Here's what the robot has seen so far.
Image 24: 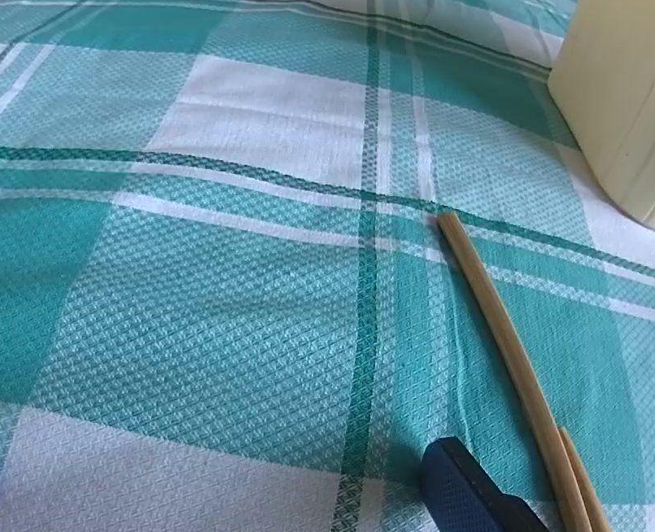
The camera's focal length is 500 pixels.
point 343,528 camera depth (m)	0.10
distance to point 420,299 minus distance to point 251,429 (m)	0.03
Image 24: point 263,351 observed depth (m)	0.12
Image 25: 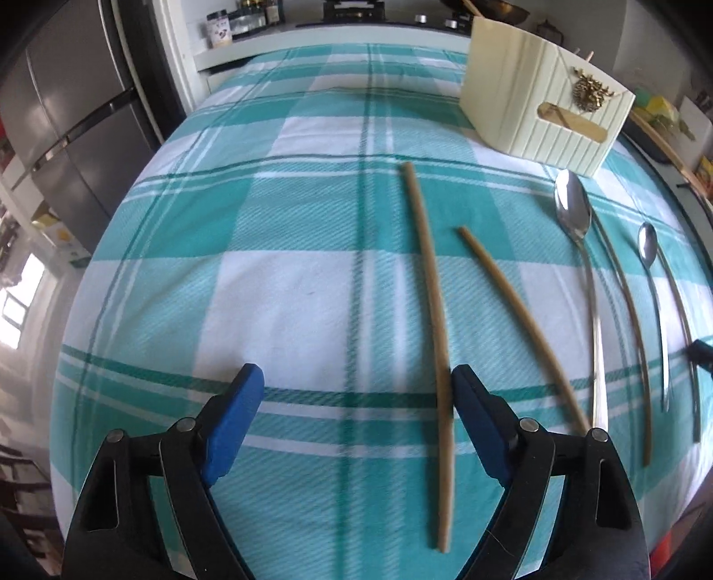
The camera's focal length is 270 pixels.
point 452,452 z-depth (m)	0.10
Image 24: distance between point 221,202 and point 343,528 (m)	0.10
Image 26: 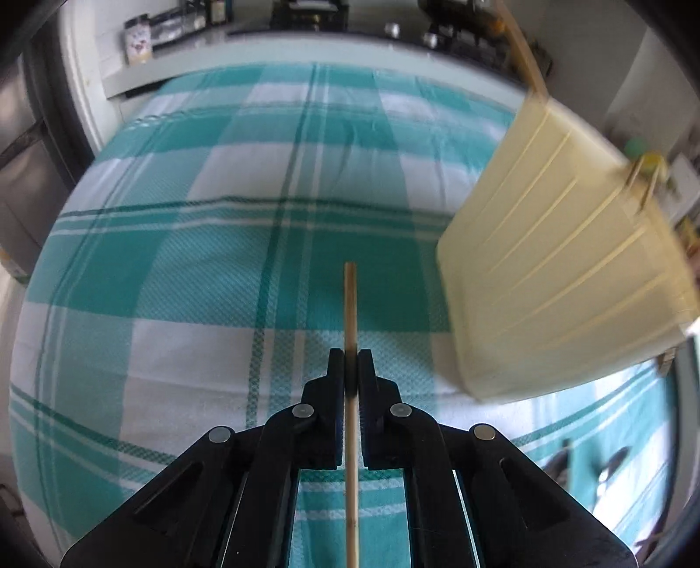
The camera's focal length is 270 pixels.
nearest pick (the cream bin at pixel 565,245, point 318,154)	cream bin at pixel 565,245
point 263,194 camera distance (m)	0.18
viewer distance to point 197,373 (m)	0.12
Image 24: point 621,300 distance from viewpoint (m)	0.17
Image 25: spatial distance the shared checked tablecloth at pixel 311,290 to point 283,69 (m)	0.46
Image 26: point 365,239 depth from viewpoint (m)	0.17
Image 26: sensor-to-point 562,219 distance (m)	0.07
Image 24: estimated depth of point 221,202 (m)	0.16
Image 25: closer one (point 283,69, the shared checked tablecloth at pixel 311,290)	shared checked tablecloth at pixel 311,290
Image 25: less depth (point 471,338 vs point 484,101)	point 471,338
